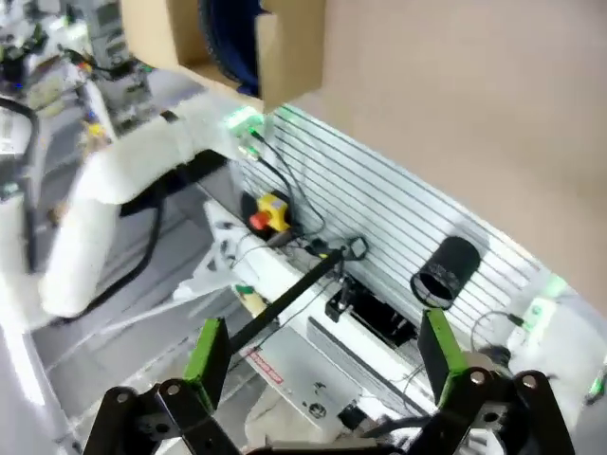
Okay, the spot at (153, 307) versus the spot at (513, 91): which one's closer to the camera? the spot at (513, 91)
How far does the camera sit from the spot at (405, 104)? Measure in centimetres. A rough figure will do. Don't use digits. thirty centimetres
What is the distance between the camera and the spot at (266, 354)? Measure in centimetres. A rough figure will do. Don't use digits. one hundred four centimetres
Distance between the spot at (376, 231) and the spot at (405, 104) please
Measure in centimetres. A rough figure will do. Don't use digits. forty-one centimetres
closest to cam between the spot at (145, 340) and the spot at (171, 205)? the spot at (145, 340)
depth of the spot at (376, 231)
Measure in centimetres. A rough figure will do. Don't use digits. sixty-nine centimetres
